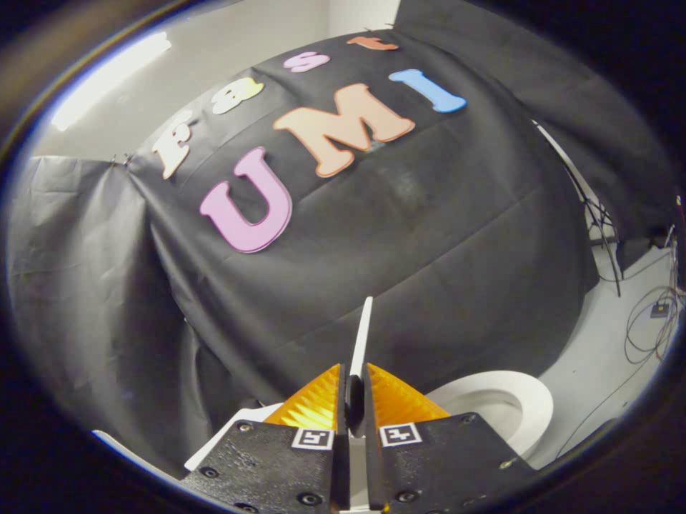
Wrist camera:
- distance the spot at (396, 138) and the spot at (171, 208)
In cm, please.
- 86.4 cm
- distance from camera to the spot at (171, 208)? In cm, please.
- 71.4 cm
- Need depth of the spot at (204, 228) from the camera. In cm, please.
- 66.5 cm
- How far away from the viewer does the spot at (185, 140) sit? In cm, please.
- 72.3 cm
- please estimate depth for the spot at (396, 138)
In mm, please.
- 527 mm
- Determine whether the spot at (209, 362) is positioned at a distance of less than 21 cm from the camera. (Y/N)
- N
